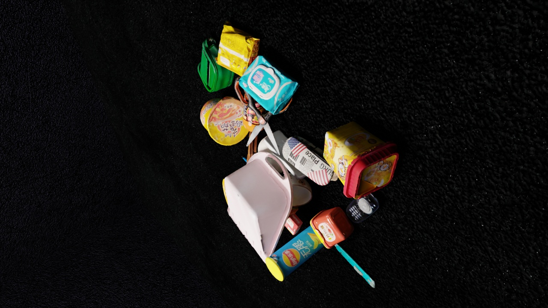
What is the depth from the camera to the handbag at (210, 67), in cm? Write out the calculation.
Opposite edges: (202, 42), (228, 86)
Physical span across the view ≈ 14.7 cm
Span in the image = √((228 − 202)² + (86 − 42)²) = 51 px
Focal length ≈ 390 px
Distance = focal length × physical span ÷ span in the image = 390 × 14.7 ÷ 51 = 112.4 cm
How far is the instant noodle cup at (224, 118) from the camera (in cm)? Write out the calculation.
Opposite edges: (225, 96), (225, 146)
Physical span across the view ≈ 14.7 cm
Span in the image = 146 − 96 = 50 px
Distance = focal length × physical span ÷ span in the image = 390 × 14.7 ÷ 50 = 114.7 cm
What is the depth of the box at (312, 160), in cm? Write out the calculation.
Opposite edges: (285, 141), (336, 180)
Physical span across the view ≈ 15.6 cm
Span in the image = √((336 − 285)² + (180 − 141)²) = 64 px
Distance = focal length × physical span ÷ span in the image = 390 × 15.6 ÷ 64 = 95.1 cm
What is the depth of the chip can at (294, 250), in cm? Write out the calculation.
Opposite edges: (270, 272), (317, 236)
Physical span across the view ≈ 16.1 cm
Span in the image = √((317 − 270)² + (272 − 236)²) = 59 px
Distance = focal length × physical span ÷ span in the image = 390 × 16.1 ÷ 59 = 106.4 cm
